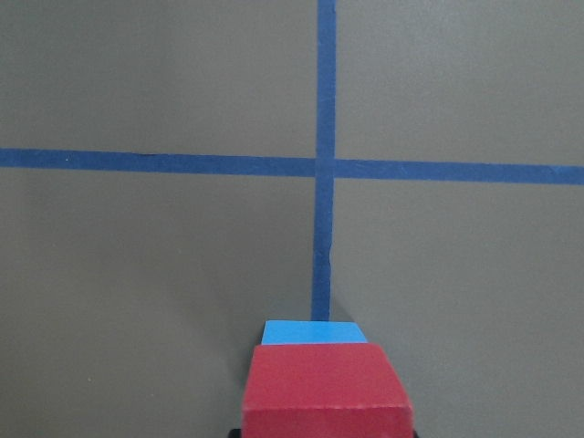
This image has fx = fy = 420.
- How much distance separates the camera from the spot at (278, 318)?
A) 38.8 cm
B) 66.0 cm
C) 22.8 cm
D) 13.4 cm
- C)
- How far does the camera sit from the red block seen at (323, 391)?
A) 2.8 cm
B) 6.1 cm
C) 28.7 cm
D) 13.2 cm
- D)
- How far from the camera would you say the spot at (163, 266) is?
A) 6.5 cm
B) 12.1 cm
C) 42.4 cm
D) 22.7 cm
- D)
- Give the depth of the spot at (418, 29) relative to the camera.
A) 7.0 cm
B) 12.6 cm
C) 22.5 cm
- C)
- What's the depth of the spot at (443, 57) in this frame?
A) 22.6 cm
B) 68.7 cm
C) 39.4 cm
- A)
